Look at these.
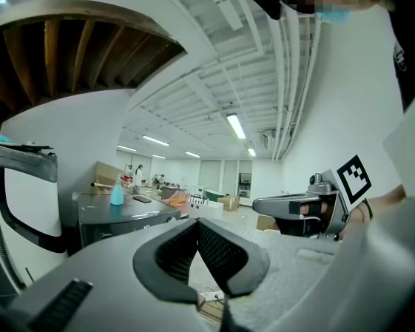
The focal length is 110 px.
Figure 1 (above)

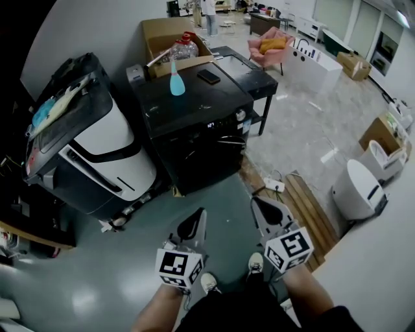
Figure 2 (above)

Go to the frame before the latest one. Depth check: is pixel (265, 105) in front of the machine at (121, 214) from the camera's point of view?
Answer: no
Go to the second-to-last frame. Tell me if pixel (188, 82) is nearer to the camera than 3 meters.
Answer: yes
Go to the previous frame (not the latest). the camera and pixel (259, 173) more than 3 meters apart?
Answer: yes
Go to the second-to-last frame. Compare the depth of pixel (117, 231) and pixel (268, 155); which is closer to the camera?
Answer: pixel (117, 231)
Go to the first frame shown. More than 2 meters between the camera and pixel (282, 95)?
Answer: no
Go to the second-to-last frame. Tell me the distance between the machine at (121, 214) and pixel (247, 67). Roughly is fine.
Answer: 2.1 meters
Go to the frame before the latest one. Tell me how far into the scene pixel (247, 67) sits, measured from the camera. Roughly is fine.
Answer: 1.2 meters
